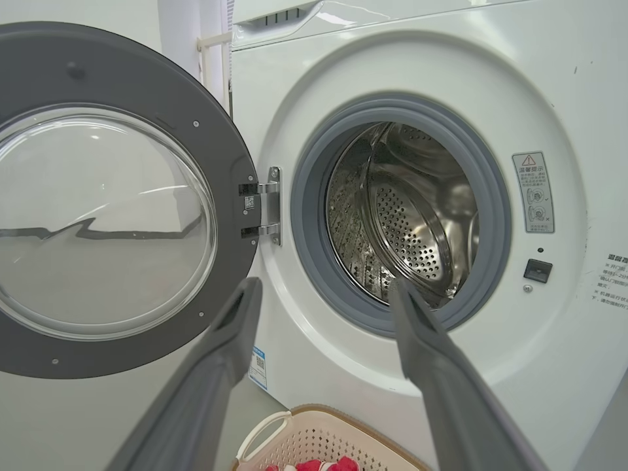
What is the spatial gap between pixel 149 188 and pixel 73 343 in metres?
0.23

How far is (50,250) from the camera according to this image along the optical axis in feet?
1.16

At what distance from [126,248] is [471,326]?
0.44 metres

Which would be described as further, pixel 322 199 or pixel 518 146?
pixel 322 199

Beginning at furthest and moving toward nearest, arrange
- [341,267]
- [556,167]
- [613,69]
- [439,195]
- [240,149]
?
[439,195] → [341,267] → [240,149] → [556,167] → [613,69]

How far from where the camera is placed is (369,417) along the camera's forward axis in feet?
1.67

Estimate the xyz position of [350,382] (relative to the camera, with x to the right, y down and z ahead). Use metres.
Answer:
(0.059, 0.236, 0.516)

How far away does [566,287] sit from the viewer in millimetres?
307

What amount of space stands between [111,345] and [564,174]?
576 mm

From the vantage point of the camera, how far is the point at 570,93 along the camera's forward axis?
0.26 meters

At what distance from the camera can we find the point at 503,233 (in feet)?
1.10

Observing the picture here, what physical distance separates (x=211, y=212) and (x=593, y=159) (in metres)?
0.44

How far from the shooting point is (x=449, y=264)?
752 mm

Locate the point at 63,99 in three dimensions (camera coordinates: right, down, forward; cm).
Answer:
(-27.4, -14.8, 33.8)

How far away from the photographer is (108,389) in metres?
0.72

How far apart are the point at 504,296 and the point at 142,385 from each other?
0.78 meters

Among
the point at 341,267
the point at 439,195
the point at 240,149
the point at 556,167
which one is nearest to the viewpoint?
the point at 556,167

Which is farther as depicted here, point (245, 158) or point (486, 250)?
point (245, 158)

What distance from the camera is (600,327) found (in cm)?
28.4

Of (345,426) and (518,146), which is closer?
(518,146)

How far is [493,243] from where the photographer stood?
1.132ft

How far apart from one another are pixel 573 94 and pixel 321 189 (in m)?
0.36

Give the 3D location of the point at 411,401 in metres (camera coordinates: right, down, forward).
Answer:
(0.134, 0.230, 0.444)
